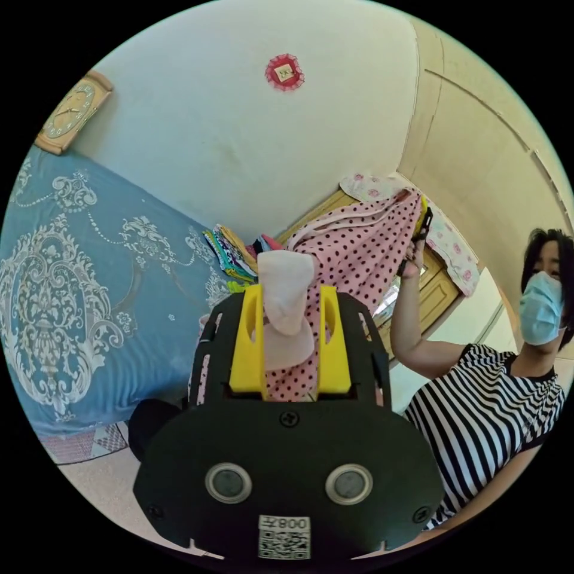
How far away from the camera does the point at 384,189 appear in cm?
150.0

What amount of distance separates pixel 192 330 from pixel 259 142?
46.62 inches

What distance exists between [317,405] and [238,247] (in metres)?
1.012

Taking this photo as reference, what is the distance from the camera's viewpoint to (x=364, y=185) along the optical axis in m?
1.585

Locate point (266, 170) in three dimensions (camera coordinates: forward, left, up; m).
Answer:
(1.086, 0.165, 0.933)

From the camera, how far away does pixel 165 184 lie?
0.706 metres

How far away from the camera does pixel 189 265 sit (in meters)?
0.689

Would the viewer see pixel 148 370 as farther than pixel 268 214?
No

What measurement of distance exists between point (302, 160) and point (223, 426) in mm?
1620

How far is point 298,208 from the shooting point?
5.558ft

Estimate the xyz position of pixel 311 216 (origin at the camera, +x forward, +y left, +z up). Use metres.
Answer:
(1.823, -0.262, 0.878)

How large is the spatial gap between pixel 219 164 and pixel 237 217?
51.5 centimetres

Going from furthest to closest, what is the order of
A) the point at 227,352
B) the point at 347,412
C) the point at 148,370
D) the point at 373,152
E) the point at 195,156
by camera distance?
the point at 373,152 → the point at 195,156 → the point at 148,370 → the point at 227,352 → the point at 347,412

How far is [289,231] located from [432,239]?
1.566 meters

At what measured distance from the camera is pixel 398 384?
1379 mm

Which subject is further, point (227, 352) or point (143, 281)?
point (143, 281)

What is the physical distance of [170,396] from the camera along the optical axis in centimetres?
29.4

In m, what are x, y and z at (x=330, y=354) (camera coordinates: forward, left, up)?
(0.074, -0.019, -0.029)

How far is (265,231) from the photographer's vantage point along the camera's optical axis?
1.682 meters

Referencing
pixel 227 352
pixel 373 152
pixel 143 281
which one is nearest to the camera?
pixel 227 352

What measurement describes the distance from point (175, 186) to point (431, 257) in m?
2.292

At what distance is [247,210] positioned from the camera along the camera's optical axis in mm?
1320

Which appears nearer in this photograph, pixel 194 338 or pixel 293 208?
pixel 194 338
